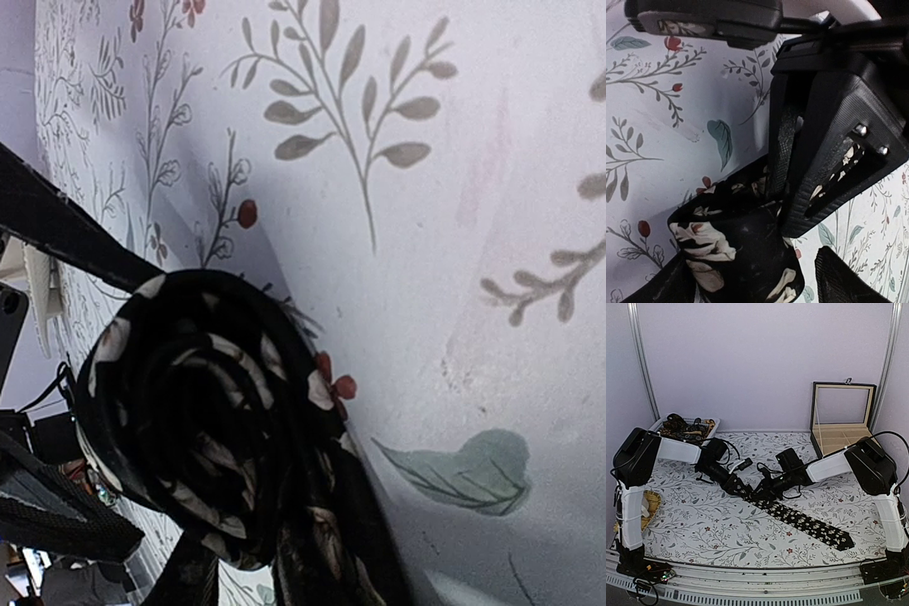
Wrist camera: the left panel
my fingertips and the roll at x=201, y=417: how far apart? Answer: 1.3 in.
